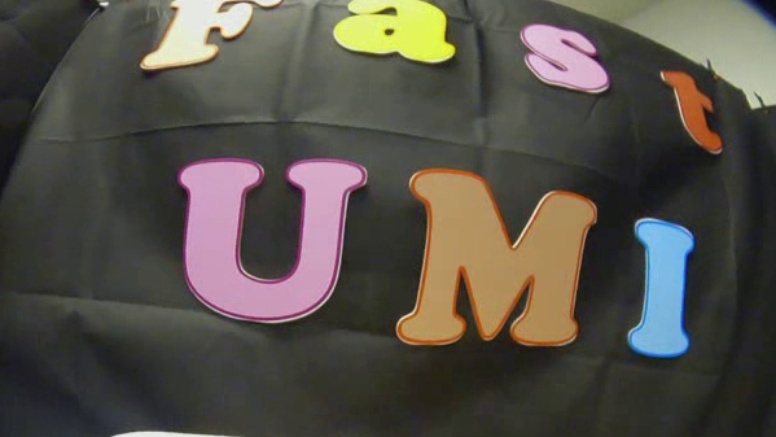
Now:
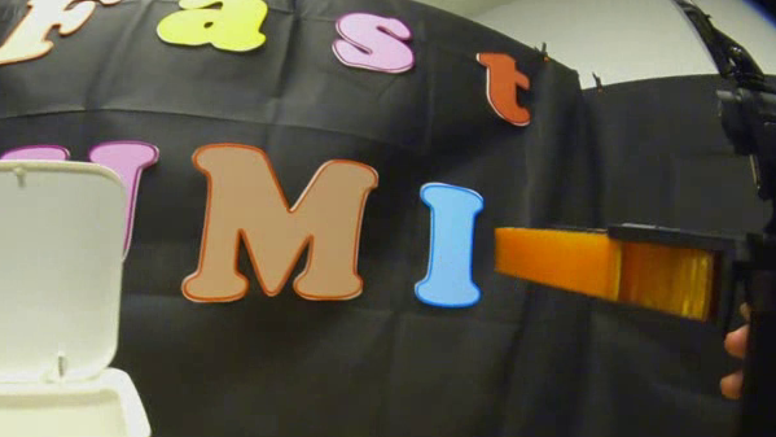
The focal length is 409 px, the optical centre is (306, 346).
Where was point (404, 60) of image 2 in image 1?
[600, 78]
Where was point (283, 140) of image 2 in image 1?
[497, 166]
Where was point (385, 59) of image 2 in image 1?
[581, 76]
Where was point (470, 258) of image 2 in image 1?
[682, 304]
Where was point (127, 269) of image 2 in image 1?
[335, 302]
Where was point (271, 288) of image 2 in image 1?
[488, 332]
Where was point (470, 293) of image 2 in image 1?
[681, 343]
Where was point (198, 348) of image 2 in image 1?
[403, 390]
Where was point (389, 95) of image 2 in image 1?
[595, 118]
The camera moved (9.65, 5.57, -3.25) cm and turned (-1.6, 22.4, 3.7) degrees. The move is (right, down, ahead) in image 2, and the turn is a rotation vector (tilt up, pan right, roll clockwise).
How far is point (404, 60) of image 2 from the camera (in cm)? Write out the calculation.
Same point in image 1: (600, 78)
Lens distortion: too large to triangulate
Estimated depth ~ 63.9 cm
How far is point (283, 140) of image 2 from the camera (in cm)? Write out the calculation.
Same point in image 1: (497, 166)
Lens distortion: too large to triangulate
Estimated depth ~ 63.6 cm
